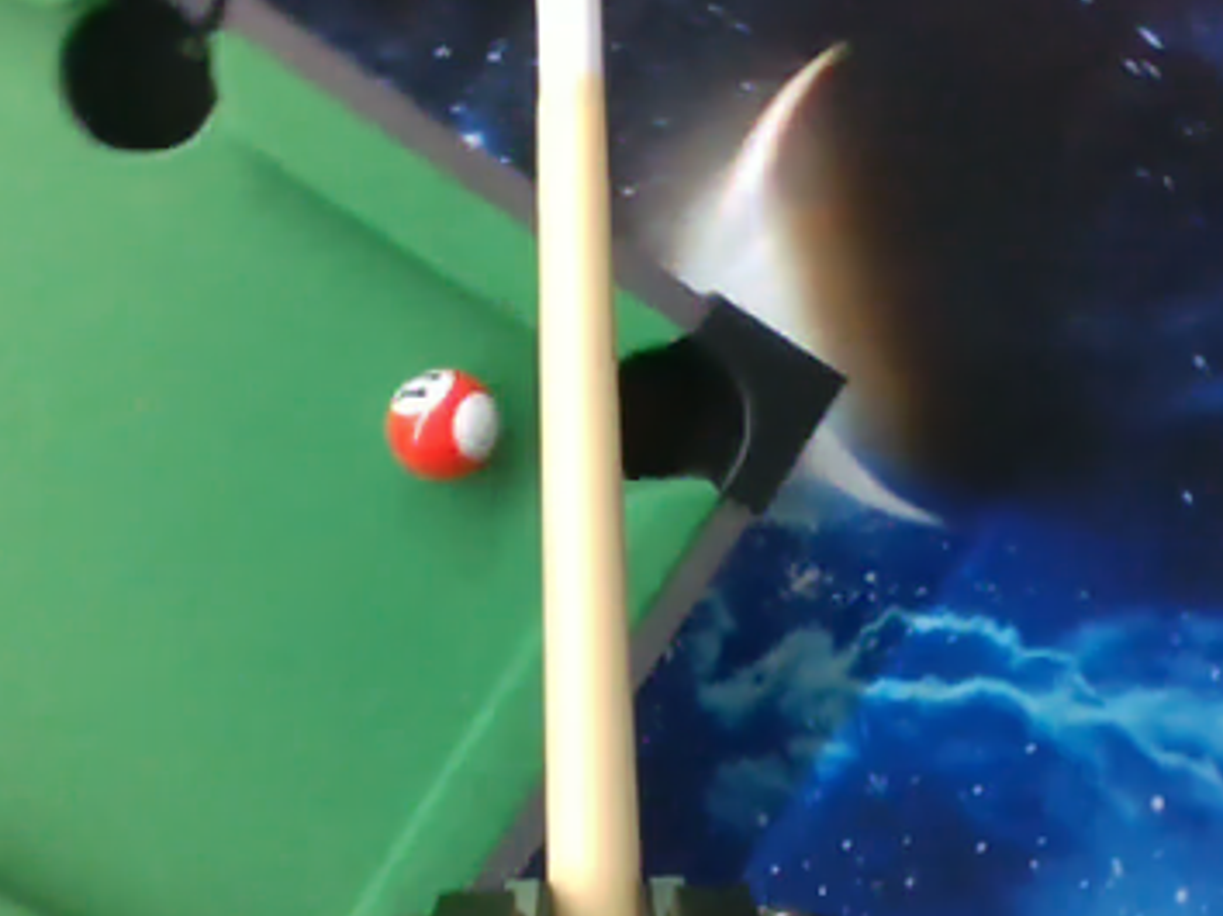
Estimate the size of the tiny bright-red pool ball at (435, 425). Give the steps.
True size: about 2.4 cm
Opposite edges: (388, 425), (499, 425)
Apparent size = 499 - 388 = 111 px
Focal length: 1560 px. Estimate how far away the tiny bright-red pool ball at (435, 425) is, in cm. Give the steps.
Distance from the camera = focal length * true size / apparent size = 1560 * 2.4 / 111 = 33.7 cm
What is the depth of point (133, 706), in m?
0.36
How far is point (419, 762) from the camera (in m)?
0.37
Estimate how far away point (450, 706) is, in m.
0.37
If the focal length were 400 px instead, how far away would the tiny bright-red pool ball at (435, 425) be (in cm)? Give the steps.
Distance from the camera = focal length * true size / apparent size = 400 * 2.4 / 111 = 8.6 cm
